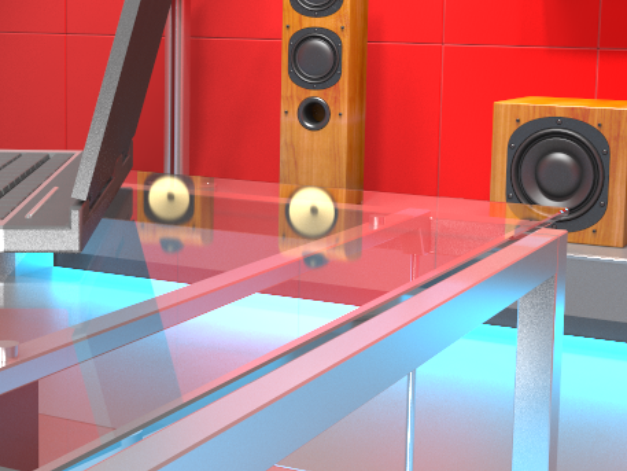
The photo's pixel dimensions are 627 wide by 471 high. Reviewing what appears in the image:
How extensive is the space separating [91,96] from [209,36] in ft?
1.85

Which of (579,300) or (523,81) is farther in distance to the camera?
(523,81)

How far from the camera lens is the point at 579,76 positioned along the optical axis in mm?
3741

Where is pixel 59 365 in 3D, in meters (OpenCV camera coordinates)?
(-0.09, 0.04, 0.41)

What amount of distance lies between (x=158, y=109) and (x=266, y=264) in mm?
3892

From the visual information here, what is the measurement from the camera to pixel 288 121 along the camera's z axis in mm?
3568

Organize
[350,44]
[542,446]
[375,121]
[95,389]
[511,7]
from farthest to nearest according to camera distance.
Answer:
1. [375,121]
2. [511,7]
3. [350,44]
4. [542,446]
5. [95,389]

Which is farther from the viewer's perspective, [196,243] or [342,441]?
[342,441]

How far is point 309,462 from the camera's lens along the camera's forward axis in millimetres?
2284

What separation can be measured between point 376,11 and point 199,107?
76 centimetres

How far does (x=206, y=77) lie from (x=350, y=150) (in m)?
0.94

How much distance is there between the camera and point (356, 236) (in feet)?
2.21

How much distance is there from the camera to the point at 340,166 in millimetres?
3546

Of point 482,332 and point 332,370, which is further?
point 482,332

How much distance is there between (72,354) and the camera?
1.40ft

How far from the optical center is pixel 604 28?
3.69 meters

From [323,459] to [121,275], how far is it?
1.79 meters

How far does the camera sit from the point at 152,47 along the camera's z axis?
0.80m

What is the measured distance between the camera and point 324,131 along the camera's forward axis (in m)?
3.54

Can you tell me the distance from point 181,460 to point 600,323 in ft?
9.72

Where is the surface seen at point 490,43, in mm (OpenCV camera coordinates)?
(562, -611, 3847)

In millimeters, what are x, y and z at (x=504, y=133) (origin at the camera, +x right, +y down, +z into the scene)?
(508, -271, 3238)

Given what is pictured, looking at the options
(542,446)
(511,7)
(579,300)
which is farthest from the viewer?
(511,7)
